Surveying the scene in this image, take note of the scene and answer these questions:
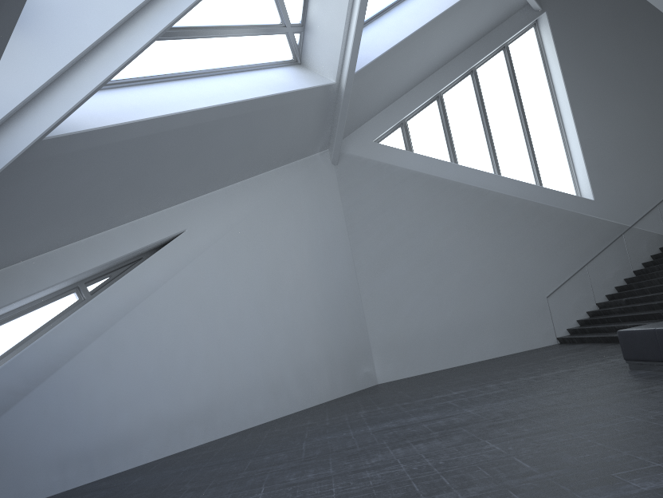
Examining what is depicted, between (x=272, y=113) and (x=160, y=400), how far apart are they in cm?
614

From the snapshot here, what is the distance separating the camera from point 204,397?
11.9 m

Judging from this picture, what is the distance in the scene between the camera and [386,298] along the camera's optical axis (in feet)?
58.2

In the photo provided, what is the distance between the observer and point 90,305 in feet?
34.3

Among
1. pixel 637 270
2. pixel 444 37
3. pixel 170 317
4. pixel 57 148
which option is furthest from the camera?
pixel 637 270

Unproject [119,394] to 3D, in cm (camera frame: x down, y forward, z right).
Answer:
(212, 1040, -309)

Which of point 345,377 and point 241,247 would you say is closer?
point 241,247

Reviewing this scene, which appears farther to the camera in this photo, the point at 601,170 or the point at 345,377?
the point at 601,170

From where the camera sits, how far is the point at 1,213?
9.08 meters

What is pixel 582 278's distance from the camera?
19.5 meters

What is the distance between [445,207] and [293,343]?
21.0 ft

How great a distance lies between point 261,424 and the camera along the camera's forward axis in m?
13.0

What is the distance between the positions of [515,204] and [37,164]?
13.5 m

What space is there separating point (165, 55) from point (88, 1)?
11.1 ft

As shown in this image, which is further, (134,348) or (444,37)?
(444,37)

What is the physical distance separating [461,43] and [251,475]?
15.0m

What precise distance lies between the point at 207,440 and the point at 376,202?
8.36 meters

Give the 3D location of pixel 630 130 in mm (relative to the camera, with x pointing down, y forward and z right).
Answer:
(-3553, 21009, 8986)

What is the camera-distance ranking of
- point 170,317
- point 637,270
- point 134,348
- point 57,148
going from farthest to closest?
point 637,270 > point 170,317 > point 134,348 > point 57,148

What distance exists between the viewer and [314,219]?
1648 cm

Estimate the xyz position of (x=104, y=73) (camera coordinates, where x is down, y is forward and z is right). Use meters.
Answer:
(-2.20, 8.86, -2.84)

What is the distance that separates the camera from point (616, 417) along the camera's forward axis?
261 inches

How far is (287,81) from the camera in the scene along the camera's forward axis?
48.8 ft
